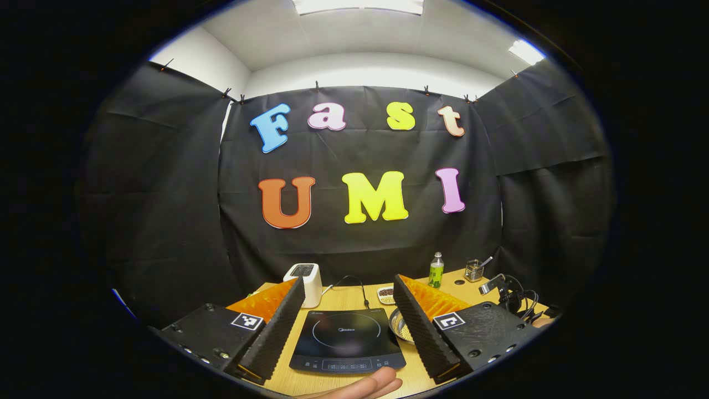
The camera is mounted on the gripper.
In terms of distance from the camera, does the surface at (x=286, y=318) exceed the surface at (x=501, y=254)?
No.
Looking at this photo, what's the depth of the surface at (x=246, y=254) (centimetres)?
Maybe 80.9 centimeters.
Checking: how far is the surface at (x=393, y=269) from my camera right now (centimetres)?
Roughly 88.0 centimeters from the viewpoint.
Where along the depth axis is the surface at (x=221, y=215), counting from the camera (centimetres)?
78.4 centimeters.
